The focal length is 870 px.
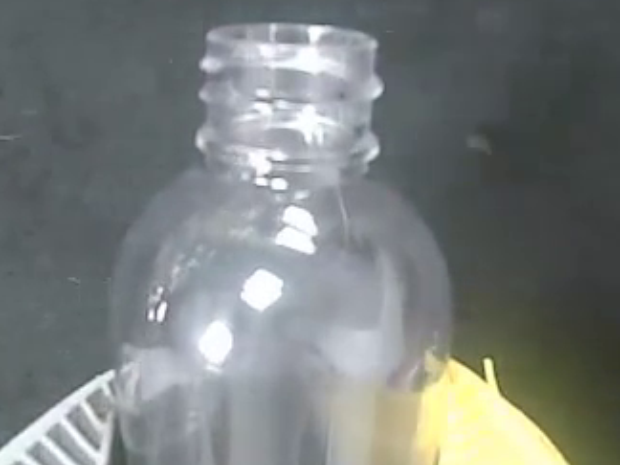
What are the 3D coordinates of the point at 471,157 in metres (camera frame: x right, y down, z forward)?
(0.029, -0.013, 0.159)

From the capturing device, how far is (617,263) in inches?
6.18

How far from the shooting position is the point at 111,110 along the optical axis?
16.7 cm

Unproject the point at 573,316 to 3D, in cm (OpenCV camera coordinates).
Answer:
(4.7, 1.5, 15.9)

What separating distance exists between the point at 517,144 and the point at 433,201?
0.058 feet

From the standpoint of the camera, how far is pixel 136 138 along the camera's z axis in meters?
0.168

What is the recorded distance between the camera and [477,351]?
0.535 feet

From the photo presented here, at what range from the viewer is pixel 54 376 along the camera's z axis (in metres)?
0.177

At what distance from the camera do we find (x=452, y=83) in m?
0.158

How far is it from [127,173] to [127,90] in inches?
0.62

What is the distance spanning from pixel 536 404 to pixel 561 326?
0.052 feet

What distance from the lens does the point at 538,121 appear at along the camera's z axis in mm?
156

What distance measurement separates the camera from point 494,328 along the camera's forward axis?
162mm

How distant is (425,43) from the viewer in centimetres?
15.7

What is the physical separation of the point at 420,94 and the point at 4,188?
0.084 m

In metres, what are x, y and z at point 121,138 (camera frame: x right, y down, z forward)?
(-0.037, -0.018, 0.168)
